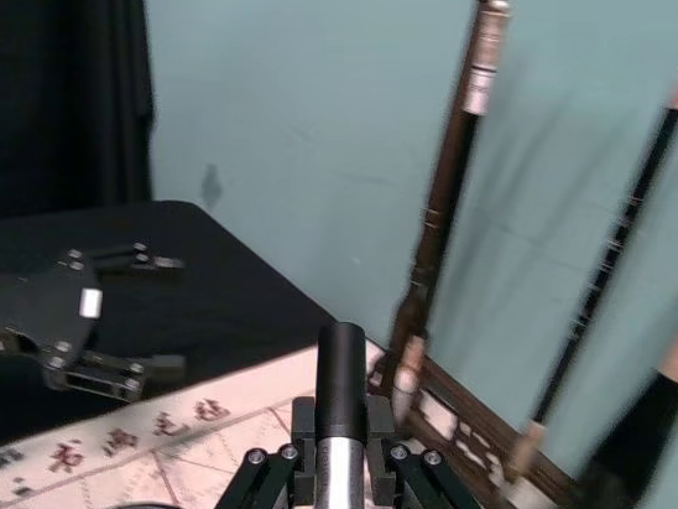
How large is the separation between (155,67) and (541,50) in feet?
3.078

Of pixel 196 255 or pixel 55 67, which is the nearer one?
pixel 196 255

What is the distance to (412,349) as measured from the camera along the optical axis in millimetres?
456

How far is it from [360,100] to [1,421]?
1.728 feet

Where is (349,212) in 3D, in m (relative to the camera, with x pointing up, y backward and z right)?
(0.059, -0.694, 0.014)

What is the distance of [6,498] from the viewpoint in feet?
1.187

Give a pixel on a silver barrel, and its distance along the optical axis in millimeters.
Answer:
(343,375), 166 millimeters

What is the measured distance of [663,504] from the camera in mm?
438

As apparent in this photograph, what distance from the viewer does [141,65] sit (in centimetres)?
105.3

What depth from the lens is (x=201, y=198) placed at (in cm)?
105.7

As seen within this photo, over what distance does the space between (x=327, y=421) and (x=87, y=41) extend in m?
1.106

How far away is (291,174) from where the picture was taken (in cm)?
78.4

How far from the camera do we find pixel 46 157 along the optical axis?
1.068 metres

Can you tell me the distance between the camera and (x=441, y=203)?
1.291 feet

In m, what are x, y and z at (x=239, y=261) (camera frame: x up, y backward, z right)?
(-0.011, -0.716, -0.147)

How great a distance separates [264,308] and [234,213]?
369mm

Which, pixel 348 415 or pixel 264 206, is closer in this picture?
pixel 348 415

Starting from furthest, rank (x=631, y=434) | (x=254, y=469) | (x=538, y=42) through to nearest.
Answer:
(x=538, y=42)
(x=631, y=434)
(x=254, y=469)
